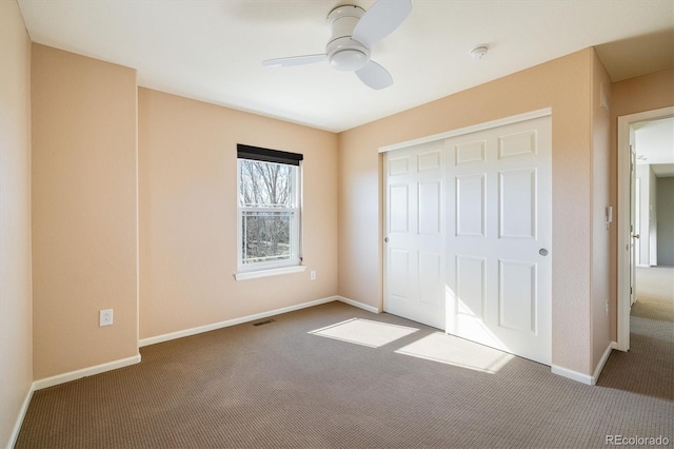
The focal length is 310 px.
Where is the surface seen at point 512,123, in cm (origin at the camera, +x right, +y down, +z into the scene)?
(155, -89, 275)

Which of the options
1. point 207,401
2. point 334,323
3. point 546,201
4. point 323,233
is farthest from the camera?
point 323,233

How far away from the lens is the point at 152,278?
3.07 metres

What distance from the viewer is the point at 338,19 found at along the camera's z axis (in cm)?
188

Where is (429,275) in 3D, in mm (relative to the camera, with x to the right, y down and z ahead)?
(1059, 587, 3564)

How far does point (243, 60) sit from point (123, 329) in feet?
7.95

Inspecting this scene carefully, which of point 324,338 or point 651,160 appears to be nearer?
point 324,338

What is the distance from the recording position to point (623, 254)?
2811 mm

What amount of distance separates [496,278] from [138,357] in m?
3.27

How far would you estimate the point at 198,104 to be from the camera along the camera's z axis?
3344 millimetres

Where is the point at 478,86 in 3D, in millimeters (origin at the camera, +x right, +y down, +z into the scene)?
(1339, -1299, 2932)

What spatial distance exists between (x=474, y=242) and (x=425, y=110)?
1.53m

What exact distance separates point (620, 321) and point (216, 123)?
176 inches

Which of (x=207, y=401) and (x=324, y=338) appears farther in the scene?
(x=324, y=338)

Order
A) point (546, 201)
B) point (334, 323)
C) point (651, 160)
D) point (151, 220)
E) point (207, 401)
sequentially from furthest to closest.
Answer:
point (651, 160)
point (334, 323)
point (151, 220)
point (546, 201)
point (207, 401)

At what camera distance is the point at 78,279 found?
2396 millimetres

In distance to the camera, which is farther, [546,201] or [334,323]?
[334,323]

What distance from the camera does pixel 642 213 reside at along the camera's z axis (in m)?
7.32

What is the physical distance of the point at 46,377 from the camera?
2279 millimetres

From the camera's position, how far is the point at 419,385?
2.31 meters

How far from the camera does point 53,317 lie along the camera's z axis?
230 cm

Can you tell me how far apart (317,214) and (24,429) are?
10.8ft

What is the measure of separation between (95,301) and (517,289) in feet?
11.6
